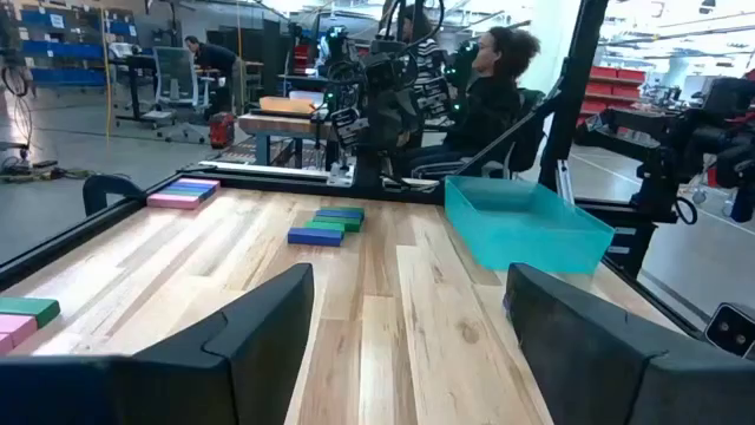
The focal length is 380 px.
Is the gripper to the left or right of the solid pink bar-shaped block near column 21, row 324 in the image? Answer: right
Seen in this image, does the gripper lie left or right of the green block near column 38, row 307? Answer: right
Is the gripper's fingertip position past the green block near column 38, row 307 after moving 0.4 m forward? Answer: yes
